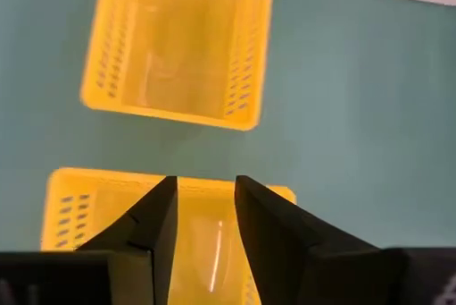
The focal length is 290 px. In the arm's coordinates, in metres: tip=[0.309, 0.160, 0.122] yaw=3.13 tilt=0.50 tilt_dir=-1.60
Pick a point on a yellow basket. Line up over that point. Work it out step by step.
Yellow basket: pixel (176, 60)
Spot straight below the gripper: (201, 189)
Error right in the picture ≈ -0.017 m
Error up in the picture ≈ 0.106 m
Picture right, in the arm's axes = (cos(yaw), sin(yaw)) = (cos(3.13), sin(3.13)) = (-1.000, 0.012)
Picture up, in the arm's axes = (-sin(yaw), cos(yaw)) = (-0.012, -1.000)
Move = error right * picture right + error up * picture up = -0.017 * (-1.000, 0.012) + 0.106 * (-0.012, -1.000) = (0.016, -0.106) m
New position = tip + move = (0.309, 0.160) + (0.016, -0.106) = (0.325, 0.054) m
Distance to move = sqrt(0.016^2 + (-0.106)^2) = 0.107 m
Lined up already (within 0.02 m)? 0.107 >= 0.02, so no
